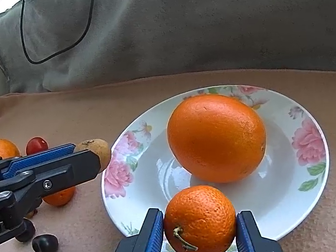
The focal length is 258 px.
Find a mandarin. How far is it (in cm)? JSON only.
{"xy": [199, 222], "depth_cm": 10.5}
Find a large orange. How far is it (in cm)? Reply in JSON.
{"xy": [216, 137], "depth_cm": 16.7}
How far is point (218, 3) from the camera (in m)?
0.235
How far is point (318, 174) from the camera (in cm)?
15.8
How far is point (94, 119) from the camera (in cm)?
32.2
